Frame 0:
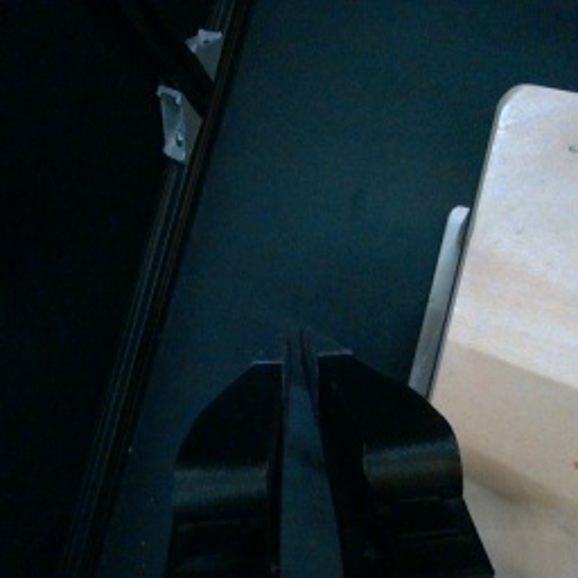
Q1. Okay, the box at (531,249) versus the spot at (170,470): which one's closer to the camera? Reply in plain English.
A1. I'd say the box at (531,249).

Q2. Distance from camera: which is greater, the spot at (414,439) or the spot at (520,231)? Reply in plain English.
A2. The spot at (520,231) sits farther back.

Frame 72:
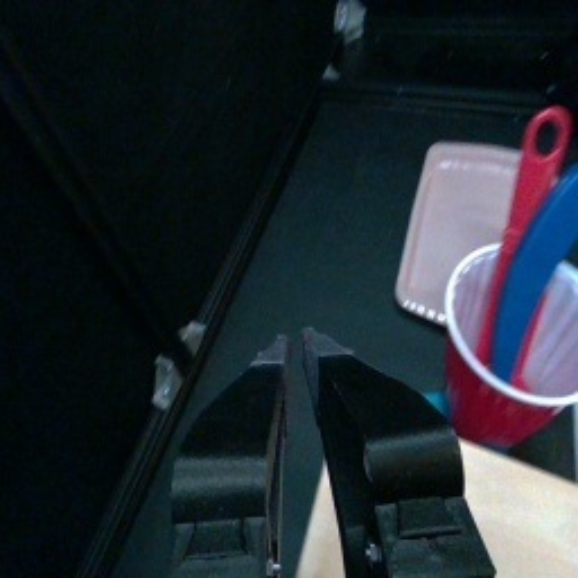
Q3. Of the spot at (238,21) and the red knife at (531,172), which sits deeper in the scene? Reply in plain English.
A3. The farther one is the spot at (238,21).

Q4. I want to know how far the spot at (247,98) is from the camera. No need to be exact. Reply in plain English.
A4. The camera is 403 millimeters from the spot at (247,98).

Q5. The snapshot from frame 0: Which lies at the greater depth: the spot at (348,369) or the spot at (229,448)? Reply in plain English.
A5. The more distant is the spot at (348,369).

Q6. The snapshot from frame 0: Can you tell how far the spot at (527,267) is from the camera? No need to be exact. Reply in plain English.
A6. Its depth is about 97 millimeters.

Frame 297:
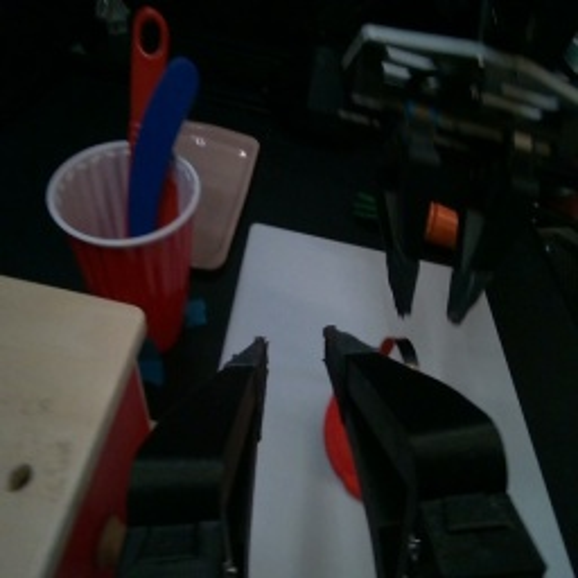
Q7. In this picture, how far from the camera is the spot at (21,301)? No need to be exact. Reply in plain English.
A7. I'd say 179 millimeters.

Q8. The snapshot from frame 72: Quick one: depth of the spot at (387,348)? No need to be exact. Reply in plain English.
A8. Somewhere near 346 millimeters.

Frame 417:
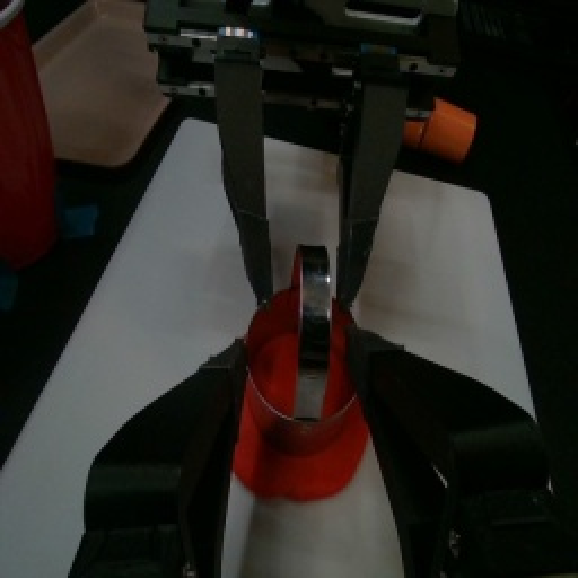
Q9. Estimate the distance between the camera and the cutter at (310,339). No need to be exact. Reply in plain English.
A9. The camera is 122 millimeters from the cutter at (310,339).

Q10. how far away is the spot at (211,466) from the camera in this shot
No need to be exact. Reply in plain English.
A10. Close to 109 millimeters.

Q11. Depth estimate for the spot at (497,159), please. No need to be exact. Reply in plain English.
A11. Roughly 312 millimeters.

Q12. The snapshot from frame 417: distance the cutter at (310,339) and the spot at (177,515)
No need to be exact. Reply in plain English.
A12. Somewhere around 64 millimeters.

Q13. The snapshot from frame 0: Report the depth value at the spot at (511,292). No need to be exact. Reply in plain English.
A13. Depth: 97 millimeters.

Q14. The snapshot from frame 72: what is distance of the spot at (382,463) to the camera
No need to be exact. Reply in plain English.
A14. About 71 millimeters from the camera.

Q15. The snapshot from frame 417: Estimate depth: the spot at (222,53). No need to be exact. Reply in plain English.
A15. It's about 147 millimeters away.

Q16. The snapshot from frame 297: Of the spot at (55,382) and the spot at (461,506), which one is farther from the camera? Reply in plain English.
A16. The spot at (55,382) is the more distant one.

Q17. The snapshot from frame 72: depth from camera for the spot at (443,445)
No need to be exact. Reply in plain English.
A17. 72 millimeters from the camera.

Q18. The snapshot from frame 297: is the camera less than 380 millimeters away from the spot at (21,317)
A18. Yes

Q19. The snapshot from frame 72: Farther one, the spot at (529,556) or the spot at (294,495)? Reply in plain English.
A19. The spot at (294,495) sits farther back.

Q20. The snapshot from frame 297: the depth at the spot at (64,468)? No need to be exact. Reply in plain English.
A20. It's roughly 137 millimeters from the lens.

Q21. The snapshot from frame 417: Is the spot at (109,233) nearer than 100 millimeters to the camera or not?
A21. No

